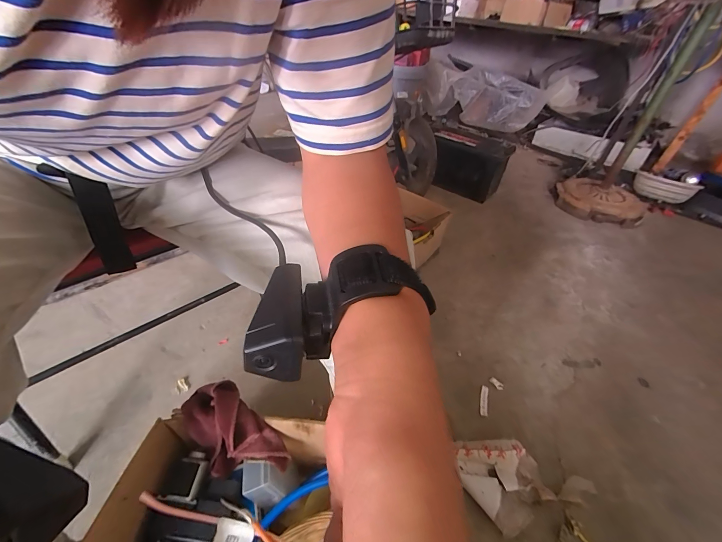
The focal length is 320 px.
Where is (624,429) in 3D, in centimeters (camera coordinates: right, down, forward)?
(54.9, 32.9, 65.6)

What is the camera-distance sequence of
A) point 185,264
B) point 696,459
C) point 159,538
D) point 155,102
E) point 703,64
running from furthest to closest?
point 703,64, point 185,264, point 696,459, point 159,538, point 155,102

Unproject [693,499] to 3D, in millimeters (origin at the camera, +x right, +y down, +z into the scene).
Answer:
(592, 406, 561)

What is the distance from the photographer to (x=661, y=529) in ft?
1.738

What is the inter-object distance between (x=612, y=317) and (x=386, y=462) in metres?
1.062

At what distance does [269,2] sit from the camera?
0.598ft

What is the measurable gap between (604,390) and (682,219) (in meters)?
1.135

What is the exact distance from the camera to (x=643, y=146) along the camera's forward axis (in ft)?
5.495

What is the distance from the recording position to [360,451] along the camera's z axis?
3.99 inches

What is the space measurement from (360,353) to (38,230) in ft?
1.239

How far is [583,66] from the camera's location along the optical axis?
6.570 ft

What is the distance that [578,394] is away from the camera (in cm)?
70.5

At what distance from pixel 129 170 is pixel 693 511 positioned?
0.981 m

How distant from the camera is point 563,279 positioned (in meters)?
0.997

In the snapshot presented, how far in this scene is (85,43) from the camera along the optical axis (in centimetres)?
16.0

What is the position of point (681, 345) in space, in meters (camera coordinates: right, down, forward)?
(0.842, 0.195, 0.827)

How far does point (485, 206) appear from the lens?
1334 millimetres

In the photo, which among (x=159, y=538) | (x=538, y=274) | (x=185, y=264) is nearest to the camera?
(x=159, y=538)

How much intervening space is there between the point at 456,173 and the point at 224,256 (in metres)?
1.183

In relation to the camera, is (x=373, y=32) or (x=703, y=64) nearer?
(x=373, y=32)

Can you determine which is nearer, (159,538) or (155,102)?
(155,102)

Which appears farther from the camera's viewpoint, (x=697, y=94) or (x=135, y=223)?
(x=697, y=94)

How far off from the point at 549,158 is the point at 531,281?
1111 mm
